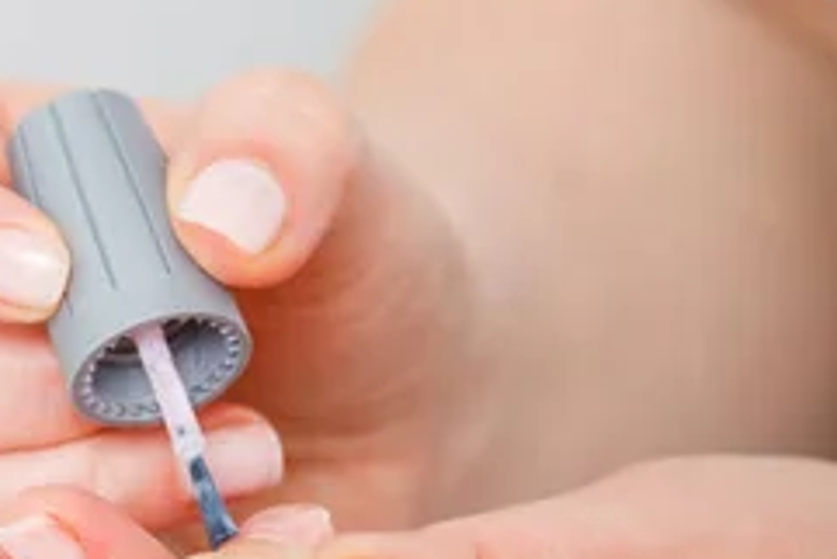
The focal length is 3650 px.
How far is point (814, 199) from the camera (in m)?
0.506
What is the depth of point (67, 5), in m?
0.605
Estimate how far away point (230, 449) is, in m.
0.409
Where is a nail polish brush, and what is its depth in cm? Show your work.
Location: (130, 282)
Opposite edges: (67, 95), (224, 543)
Size in pixels = √((224 - 67)² + (543 - 95)²) = 475 px
Physical size ≈ 5.1 cm
Distance from the camera = focal length × physical size / size in pixels = 3650 × 5.1 / 475 = 39.2 cm
